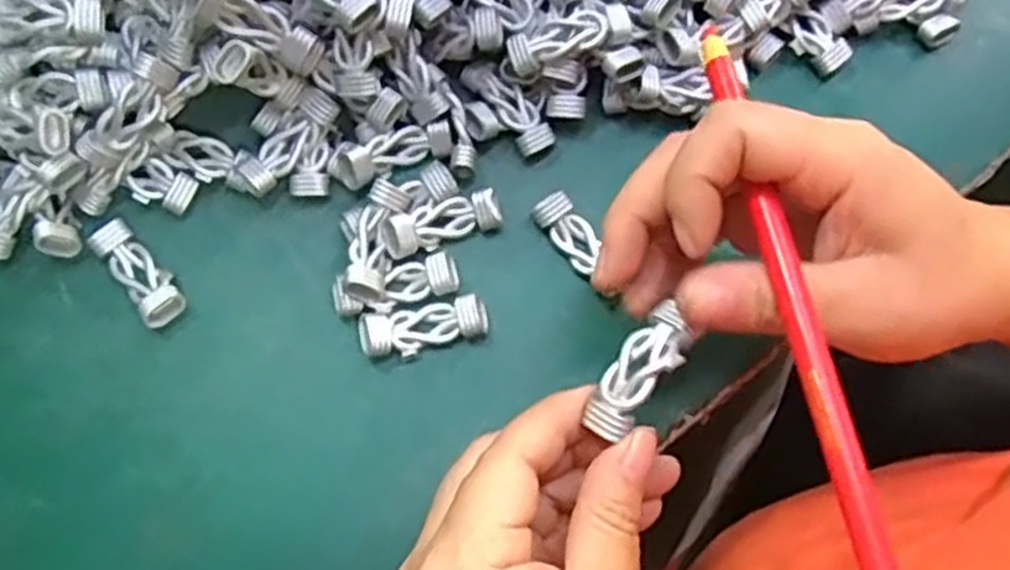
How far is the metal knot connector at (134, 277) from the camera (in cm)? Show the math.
Opposite edges: (105, 223), (173, 320)
True span ≈ 4.3 cm
Span in the image = sqrt((173 - 105)^2 + (320 - 223)^2) = 118 px
Focal length ≈ 860 px
Depth = focal length * true span / span in the image = 860 * 4.3 / 118 = 31.3 cm
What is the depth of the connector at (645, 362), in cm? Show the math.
Opposite edges: (681, 313), (591, 431)
True span ≈ 4.3 cm
Span in the image = sqrt((681 - 591)^2 + (431 - 313)^2) = 148 px
Depth = focal length * true span / span in the image = 860 * 4.3 / 148 = 25.0 cm
